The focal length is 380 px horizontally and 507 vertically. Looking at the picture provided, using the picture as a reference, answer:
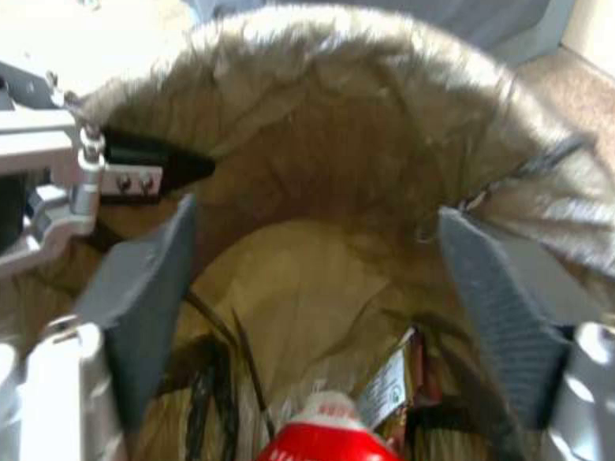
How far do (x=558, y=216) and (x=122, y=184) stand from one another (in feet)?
0.545

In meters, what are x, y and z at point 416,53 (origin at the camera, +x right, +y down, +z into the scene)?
(0.035, -0.043, 0.128)

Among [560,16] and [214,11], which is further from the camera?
[560,16]

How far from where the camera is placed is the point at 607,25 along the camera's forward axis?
0.853m

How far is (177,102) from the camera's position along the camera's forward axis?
0.484 feet

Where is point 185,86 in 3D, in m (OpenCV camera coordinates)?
(-0.045, -0.040, 0.142)

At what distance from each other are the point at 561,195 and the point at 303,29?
9.7cm

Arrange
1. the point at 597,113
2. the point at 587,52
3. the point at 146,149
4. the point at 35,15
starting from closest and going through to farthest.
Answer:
the point at 146,149 → the point at 597,113 → the point at 587,52 → the point at 35,15

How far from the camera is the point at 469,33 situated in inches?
27.37

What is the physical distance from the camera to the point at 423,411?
26.0cm

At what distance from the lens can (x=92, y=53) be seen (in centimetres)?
108.0

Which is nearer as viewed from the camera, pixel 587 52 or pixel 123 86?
pixel 123 86

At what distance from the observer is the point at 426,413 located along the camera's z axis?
0.260 meters

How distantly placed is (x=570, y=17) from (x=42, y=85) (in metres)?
1.009

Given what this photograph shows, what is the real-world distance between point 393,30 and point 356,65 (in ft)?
0.051

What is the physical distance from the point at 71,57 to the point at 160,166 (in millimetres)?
1147

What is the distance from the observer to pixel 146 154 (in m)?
0.157

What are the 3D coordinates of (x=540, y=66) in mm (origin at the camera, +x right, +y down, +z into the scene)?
(514, -272, 875)

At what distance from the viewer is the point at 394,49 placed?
0.425 feet

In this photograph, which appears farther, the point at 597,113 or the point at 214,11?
the point at 597,113

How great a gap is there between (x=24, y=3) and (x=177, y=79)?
1511 millimetres

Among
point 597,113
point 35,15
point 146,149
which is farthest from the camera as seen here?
point 35,15

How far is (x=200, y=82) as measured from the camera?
143 mm
